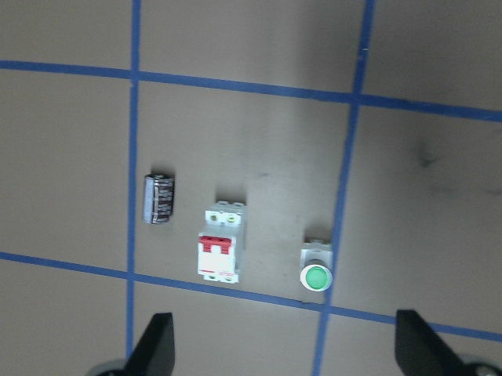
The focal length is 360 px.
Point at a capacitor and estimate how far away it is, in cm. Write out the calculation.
Position in the image: (159, 186)
Edges: (157, 224), (159, 173)
Size in the image = √((159 - 157)² + (224 - 173)²) = 51 px
Physical size ≈ 5.9 cm
Distance = focal length × physical size / size in the image = 360 × 5.9 / 51 = 41.6 cm
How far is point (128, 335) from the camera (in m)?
0.481
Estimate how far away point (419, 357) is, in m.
0.124
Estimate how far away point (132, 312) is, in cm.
47.2
